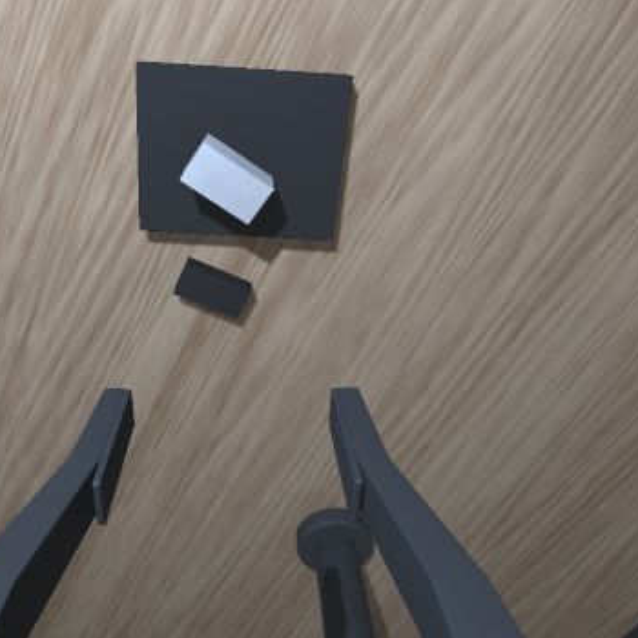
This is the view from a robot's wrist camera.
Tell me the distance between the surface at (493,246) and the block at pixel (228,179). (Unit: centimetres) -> 26.5 centimetres.
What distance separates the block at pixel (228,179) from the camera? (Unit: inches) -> 15.2 inches.
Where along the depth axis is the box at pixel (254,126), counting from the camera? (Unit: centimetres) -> 40.6 centimetres.
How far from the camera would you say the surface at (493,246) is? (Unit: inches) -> 20.1 inches.
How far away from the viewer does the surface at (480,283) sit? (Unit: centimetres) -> 53.0 centimetres.
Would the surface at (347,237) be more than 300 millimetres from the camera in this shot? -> Yep.
